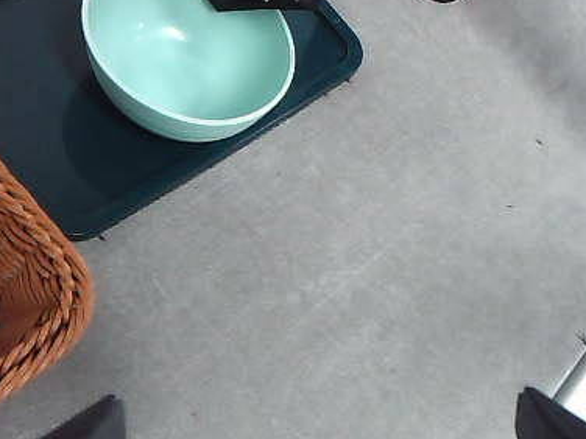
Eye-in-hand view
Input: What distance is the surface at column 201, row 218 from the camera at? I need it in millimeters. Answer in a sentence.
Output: Measured from the camera, the surface at column 201, row 218 is 428mm away.
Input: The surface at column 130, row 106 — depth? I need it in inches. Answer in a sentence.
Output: The camera sees the surface at column 130, row 106 at a depth of 16.0in.
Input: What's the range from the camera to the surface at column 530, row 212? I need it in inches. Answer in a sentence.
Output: The camera sees the surface at column 530, row 212 at a depth of 20.6in.
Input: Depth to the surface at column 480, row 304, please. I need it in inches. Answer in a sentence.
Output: The camera sees the surface at column 480, row 304 at a depth of 18.6in.
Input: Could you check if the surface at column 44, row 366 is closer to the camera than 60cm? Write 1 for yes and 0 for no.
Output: 1
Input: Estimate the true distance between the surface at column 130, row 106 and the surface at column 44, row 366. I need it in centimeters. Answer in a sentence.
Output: The vector from the surface at column 130, row 106 to the surface at column 44, row 366 has a length of 16.2cm.
